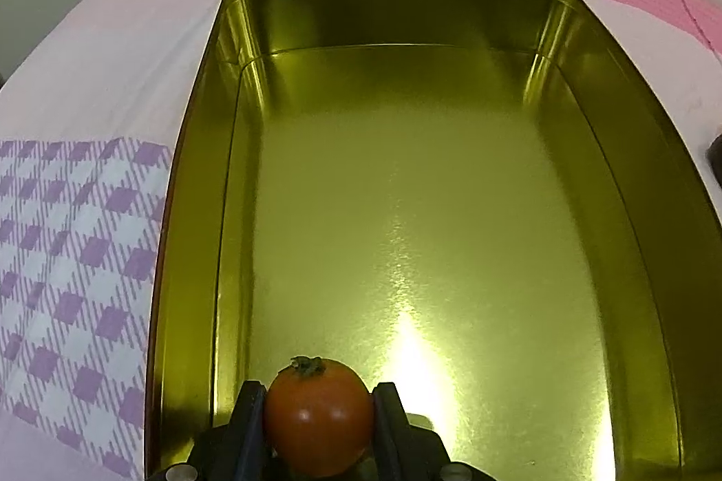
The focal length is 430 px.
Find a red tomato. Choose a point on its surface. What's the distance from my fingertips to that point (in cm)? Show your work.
Where the fingertips would meet: pixel (319, 398), depth: about 13.1 cm
Red tomato: pixel (320, 415), depth: about 10.3 cm
Forward = object depth - fingertip depth = 10.3 - 13.1 = -2.8 cm
Right of the fingertips: about 0.0 cm
Down from the fingertips: about -0.3 cm
Total distance = sqrt(forward^2 + right^2 + down^2) = sqrt((-2.8)^2 + 0.0^2 + (-0.3)^2) = 2.8 cm
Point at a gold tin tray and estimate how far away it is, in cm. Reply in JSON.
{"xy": [427, 179], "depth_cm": 16.3}
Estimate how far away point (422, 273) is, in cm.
14.9
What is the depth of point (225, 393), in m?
0.137
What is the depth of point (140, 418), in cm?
13.8
